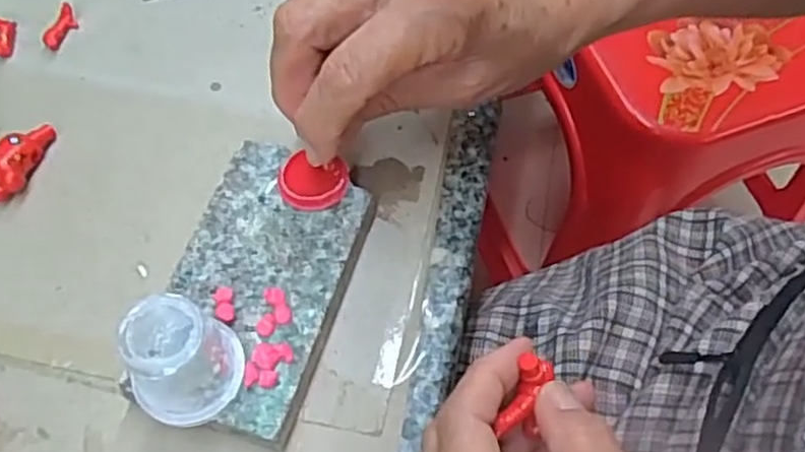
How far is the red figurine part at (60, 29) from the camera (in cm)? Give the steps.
Edge pixels: (72, 7), (47, 48)
Physical size ≈ 2.3 cm
Size in the image = sqrt((72 - 47)^2 + (48 - 7)^2) = 48 px
Focal length ≈ 730 px
Distance = focal length * physical size / size in the image = 730 * 2.3 / 48 = 35.0 cm
